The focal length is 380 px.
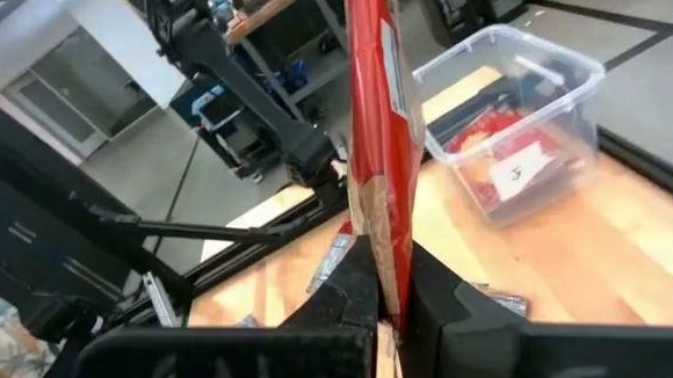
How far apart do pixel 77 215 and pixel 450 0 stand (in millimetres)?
2723

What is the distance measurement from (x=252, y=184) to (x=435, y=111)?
234.5 cm

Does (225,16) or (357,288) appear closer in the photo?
(357,288)

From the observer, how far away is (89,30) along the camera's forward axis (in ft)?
14.97

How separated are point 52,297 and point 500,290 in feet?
2.64

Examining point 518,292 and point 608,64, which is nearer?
point 518,292

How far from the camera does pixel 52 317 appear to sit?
72.1 cm

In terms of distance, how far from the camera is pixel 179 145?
489.6 cm

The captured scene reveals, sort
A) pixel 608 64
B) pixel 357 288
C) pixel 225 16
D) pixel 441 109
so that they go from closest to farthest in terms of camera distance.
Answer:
1. pixel 357 288
2. pixel 441 109
3. pixel 608 64
4. pixel 225 16

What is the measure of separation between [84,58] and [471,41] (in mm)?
5622

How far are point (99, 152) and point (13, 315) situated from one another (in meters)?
3.96

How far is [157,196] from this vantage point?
393.5 centimetres

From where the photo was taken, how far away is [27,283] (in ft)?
2.34

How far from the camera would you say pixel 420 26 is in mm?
3392

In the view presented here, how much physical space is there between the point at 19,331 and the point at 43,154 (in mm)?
1332

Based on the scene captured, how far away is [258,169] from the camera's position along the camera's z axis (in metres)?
2.98

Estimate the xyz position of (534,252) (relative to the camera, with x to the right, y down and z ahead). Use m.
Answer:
(0.229, 0.073, 0.432)

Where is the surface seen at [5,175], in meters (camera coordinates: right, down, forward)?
(-0.487, -0.020, 0.550)

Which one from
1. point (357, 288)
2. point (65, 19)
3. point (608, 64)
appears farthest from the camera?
point (65, 19)

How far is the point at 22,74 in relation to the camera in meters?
4.63

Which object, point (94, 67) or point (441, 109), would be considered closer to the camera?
point (441, 109)

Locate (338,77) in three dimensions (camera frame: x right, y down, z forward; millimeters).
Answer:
(18, -1035, 3462)

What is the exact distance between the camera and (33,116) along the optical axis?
15.826ft
